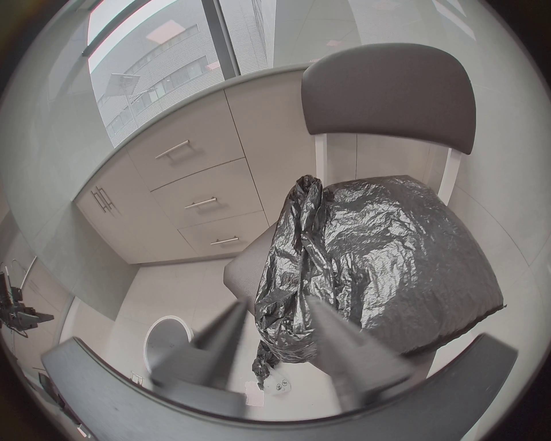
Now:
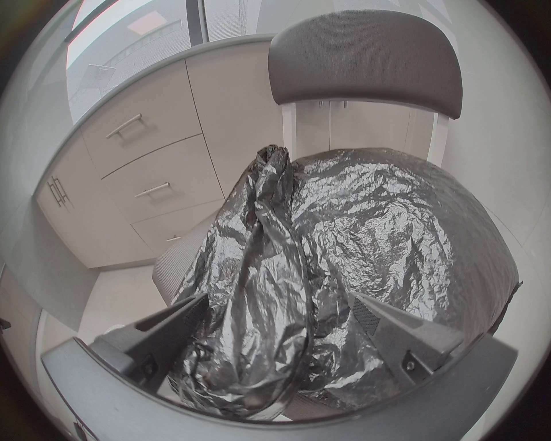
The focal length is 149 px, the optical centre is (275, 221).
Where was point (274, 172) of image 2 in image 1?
[312, 207]
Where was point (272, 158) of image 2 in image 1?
[310, 192]
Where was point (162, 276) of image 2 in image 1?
[235, 281]
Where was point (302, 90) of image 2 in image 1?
[333, 125]
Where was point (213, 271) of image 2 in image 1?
[276, 280]
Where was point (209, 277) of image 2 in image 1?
[275, 283]
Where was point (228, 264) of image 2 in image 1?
[286, 275]
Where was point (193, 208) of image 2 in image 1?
[236, 217]
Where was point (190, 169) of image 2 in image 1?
[234, 186]
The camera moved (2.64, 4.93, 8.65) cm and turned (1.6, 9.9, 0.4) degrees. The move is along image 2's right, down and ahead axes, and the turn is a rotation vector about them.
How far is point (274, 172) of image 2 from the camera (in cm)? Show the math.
In image 1: (312, 207)
Lens distortion: small
Corrected for the turn = (312, 207) rotated by (-1.6, -9.9, -0.4) degrees = (285, 211)
Parallax in y = 211 - 172 = 39 px
Pixels from centre = 211 - 221 = -10 px
Depth = (focal length * move down - pixels from centre * move ahead) / parallax = (149 * 4.93 - (-10) * 8.65) / 39 = (734.57 - (-86.5)) / 39 = 821.07 / 39 = 21.1 cm
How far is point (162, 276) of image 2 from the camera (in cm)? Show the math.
In image 1: (235, 281)
Lens distortion: too large to triangulate
Depth ~ 15.3 cm
